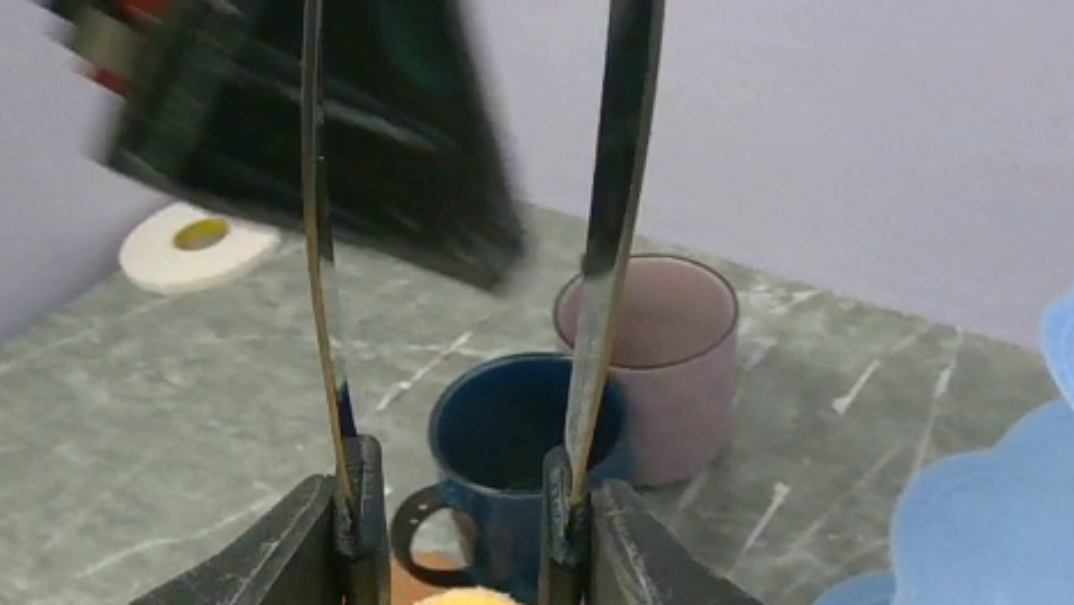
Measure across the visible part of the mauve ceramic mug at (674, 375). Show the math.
Physical size ≈ 11.4 cm
Edges: (670, 480), (679, 255)
Apparent size = √((679 − 670)² + (480 − 255)²) = 225 px
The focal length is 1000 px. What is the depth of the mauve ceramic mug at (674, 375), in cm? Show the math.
Distance from the camera = focal length × physical size ÷ apparent size = 1000 × 11.4 ÷ 225 = 50.7 cm
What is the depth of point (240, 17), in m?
0.15
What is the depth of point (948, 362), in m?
0.56
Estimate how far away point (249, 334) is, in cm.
65.4
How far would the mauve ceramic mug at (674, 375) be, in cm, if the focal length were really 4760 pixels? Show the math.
Distance from the camera = focal length × physical size ÷ apparent size = 4760 × 11.4 ÷ 225 = 241.2 cm
